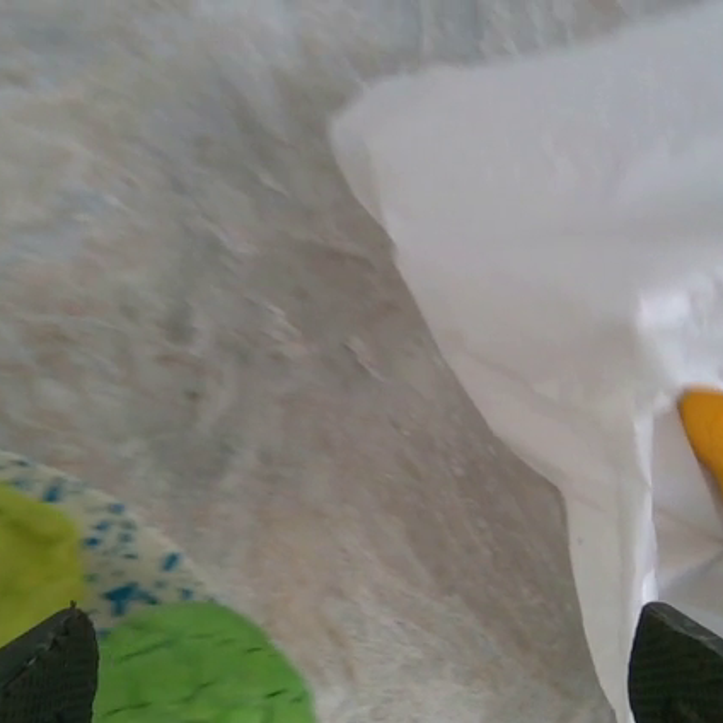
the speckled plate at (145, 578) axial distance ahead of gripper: 10 centimetres
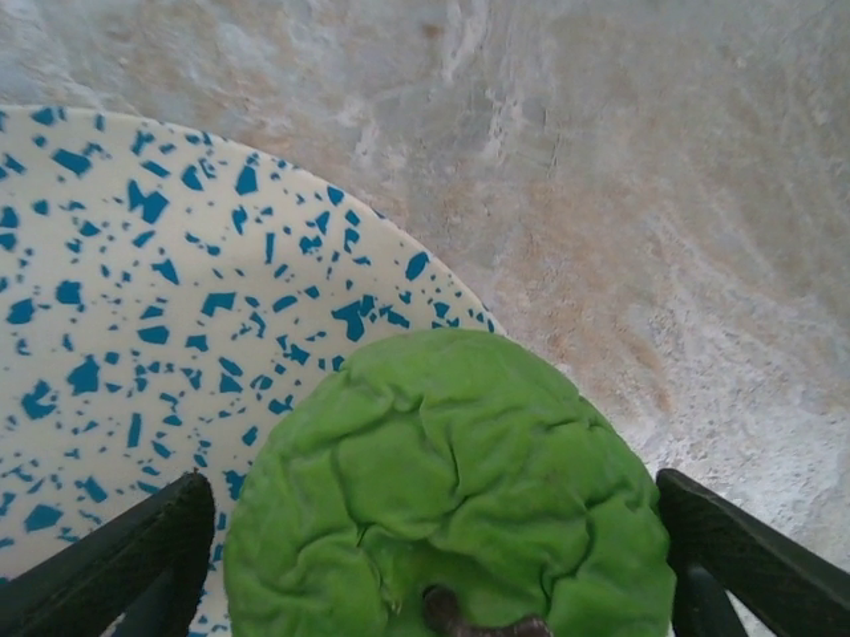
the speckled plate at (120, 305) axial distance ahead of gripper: 4 centimetres
